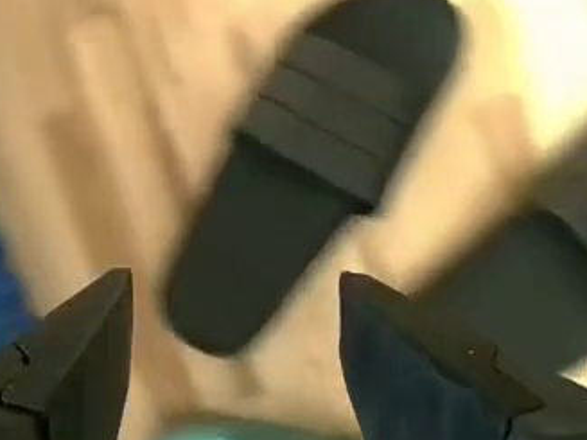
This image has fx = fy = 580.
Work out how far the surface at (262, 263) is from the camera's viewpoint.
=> Roughly 14.3 in from the viewpoint.
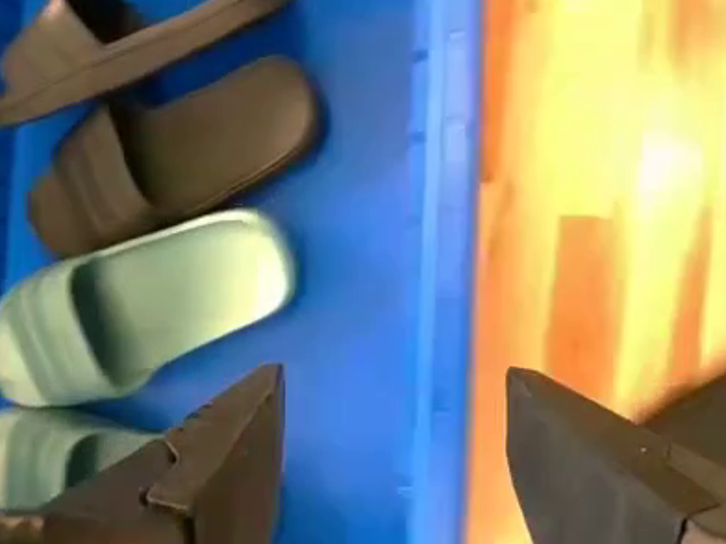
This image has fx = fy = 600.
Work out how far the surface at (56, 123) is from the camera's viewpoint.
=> Roughly 18.8 in from the viewpoint.
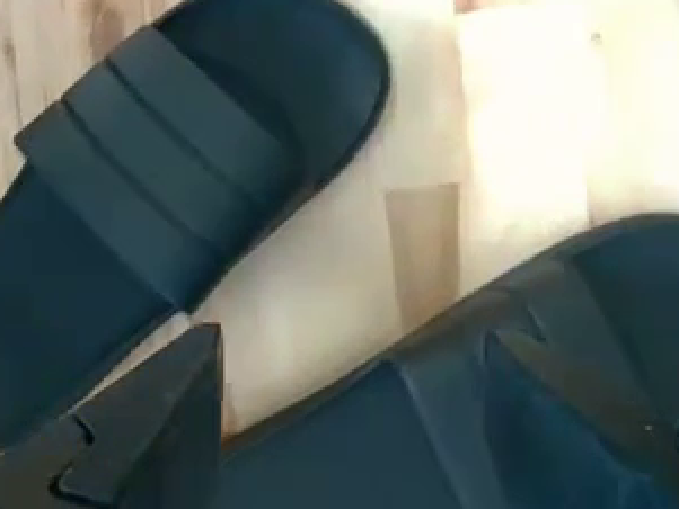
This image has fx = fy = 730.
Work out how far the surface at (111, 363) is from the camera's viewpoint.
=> Roughly 12.4 in from the viewpoint.
